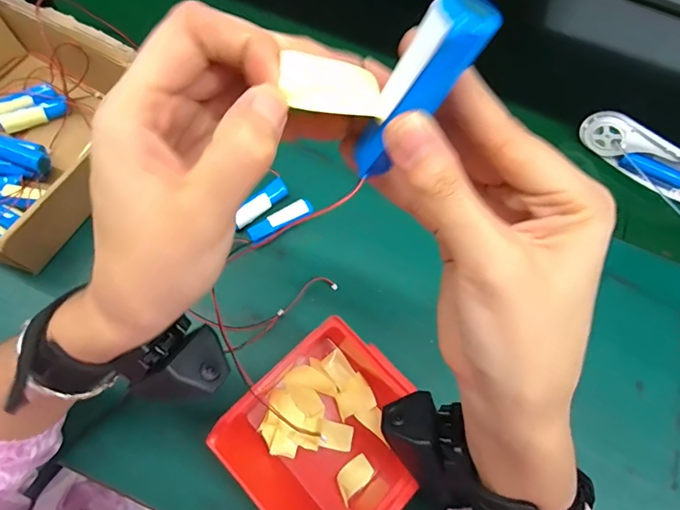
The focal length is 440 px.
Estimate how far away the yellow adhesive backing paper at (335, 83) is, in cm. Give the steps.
Opposite edges: (278, 77), (380, 92)
Actual size ≈ 3.6 cm
Size in pixels = √((380 − 278)² + (92 − 77)²) = 103 px
Distance from the camera = focal length × actual size / size in pixels = 440 × 3.6 / 103 = 15.4 cm
